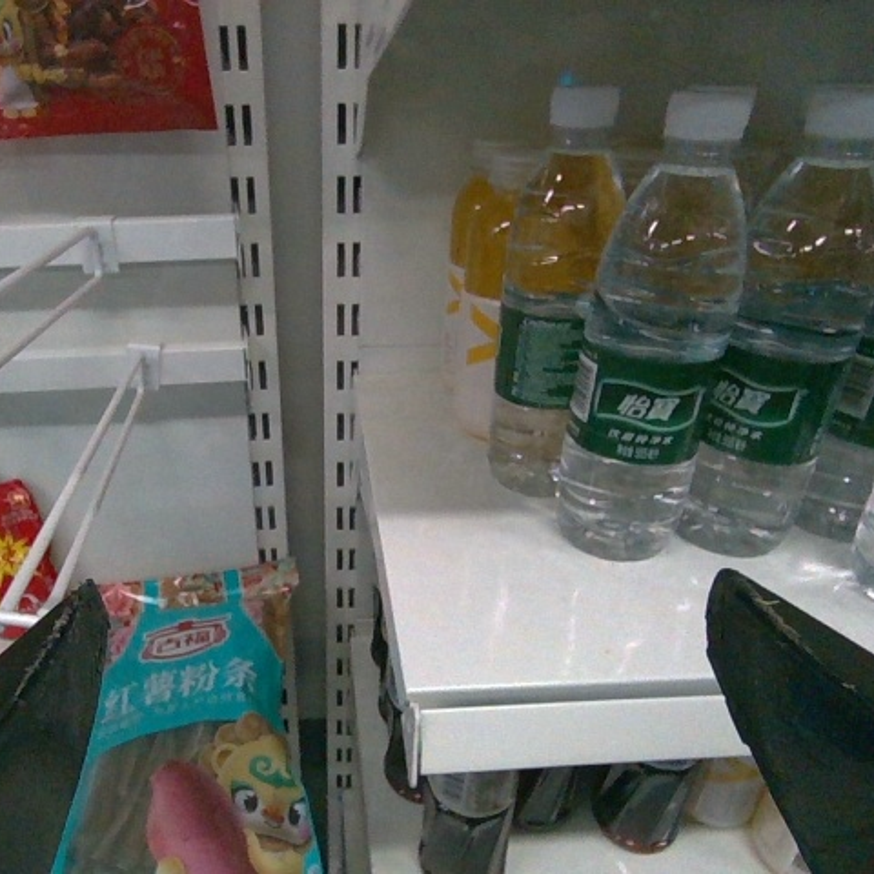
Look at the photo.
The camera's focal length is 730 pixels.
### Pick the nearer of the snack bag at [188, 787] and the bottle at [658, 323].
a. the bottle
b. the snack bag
a. the bottle

